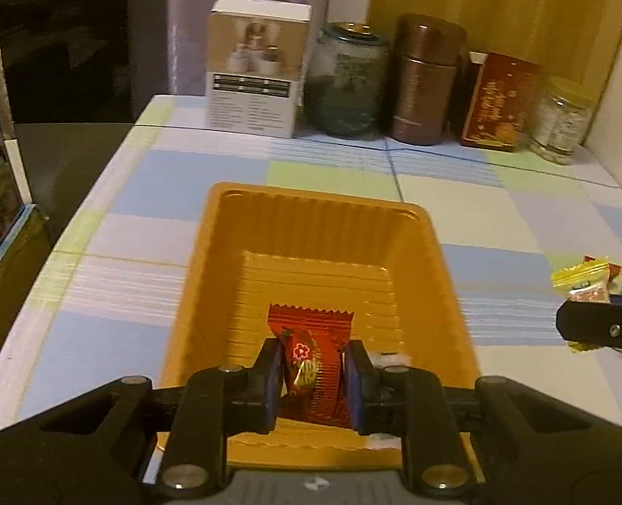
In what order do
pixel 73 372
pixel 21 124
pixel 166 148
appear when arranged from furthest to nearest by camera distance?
pixel 21 124, pixel 166 148, pixel 73 372

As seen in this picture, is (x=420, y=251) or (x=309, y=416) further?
(x=420, y=251)

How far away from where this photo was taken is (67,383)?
30.9 cm

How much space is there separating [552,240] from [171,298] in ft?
1.58

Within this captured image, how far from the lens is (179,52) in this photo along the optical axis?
147.0 cm

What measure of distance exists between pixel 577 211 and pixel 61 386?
2.312ft

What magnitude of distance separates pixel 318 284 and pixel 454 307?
14.1 centimetres

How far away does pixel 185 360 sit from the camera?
0.904 feet

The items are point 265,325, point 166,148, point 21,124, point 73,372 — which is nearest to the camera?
point 73,372

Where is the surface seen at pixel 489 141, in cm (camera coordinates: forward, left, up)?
(70.1, -30.5, 18.9)

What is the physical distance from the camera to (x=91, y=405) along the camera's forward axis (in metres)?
0.08

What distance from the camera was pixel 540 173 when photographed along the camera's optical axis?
26.74 inches

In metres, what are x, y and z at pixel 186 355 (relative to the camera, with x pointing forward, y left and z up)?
(0.279, 0.082, -0.068)

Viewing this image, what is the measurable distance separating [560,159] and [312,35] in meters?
0.49

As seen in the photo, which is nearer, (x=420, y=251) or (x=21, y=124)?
(x=420, y=251)

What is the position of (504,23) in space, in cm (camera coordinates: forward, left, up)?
(64.9, -33.8, 39.9)

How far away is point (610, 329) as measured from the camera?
0.490 ft

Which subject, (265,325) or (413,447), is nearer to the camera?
(413,447)

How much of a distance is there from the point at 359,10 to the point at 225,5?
0.920ft

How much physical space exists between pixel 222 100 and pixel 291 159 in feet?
0.45

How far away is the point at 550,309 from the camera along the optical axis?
43.9 cm

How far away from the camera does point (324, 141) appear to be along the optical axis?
26.09 inches

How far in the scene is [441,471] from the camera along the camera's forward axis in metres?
0.06
